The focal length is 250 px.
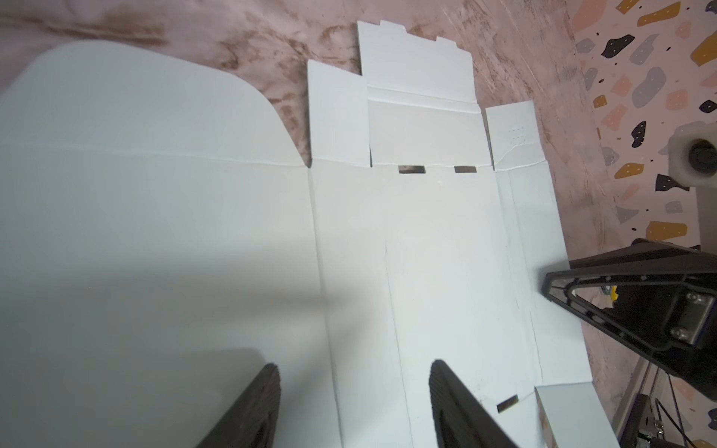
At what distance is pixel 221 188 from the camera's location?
0.101m

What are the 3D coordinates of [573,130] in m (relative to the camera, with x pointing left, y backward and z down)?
(-0.336, -0.386, -0.151)

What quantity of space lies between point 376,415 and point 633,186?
0.689 metres

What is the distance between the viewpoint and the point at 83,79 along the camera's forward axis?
8.3 cm

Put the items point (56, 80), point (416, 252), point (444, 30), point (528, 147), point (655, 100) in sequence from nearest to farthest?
point (56, 80) → point (416, 252) → point (444, 30) → point (528, 147) → point (655, 100)

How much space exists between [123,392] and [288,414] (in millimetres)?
55

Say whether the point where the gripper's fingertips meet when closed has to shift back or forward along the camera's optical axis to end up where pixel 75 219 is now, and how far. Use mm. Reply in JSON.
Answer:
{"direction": "back", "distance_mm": 17}

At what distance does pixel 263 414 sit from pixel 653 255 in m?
0.241

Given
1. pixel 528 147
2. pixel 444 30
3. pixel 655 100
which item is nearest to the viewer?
pixel 444 30

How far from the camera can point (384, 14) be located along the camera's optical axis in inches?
6.88

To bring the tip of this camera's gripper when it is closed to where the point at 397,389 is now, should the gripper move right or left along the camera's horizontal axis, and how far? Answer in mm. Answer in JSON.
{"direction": "right", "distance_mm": 23}

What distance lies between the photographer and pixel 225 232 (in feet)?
0.326

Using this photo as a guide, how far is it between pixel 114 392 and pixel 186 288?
3.3cm

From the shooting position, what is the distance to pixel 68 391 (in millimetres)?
71

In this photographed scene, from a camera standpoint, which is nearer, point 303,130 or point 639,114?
point 303,130

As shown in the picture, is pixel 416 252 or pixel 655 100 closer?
pixel 416 252

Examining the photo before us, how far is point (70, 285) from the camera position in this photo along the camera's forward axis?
7.4 cm

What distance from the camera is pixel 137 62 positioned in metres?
0.092

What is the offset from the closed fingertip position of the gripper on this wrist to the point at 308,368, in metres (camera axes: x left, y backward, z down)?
(0.019, -0.015, 0.003)

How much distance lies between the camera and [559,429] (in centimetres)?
17.4

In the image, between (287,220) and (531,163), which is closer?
(287,220)

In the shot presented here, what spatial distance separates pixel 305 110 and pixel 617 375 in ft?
1.588

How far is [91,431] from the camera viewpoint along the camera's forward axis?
72 millimetres

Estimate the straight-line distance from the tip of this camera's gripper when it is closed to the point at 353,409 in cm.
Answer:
3.3

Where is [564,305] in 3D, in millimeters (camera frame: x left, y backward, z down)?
(-145, -174, 45)

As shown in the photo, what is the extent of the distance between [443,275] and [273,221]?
4.25 inches

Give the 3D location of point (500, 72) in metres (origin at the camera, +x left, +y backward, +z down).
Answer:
(-0.155, -0.268, -0.162)
